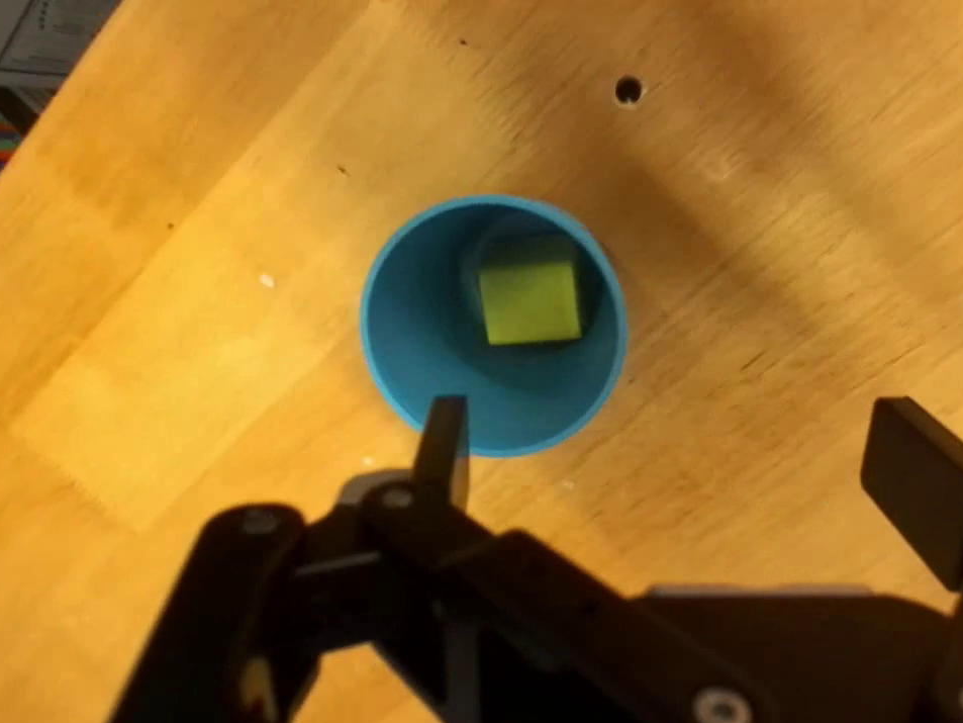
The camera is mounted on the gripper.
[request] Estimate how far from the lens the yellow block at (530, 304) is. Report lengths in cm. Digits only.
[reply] 25.9
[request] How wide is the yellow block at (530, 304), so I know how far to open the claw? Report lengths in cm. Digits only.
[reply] 3.5
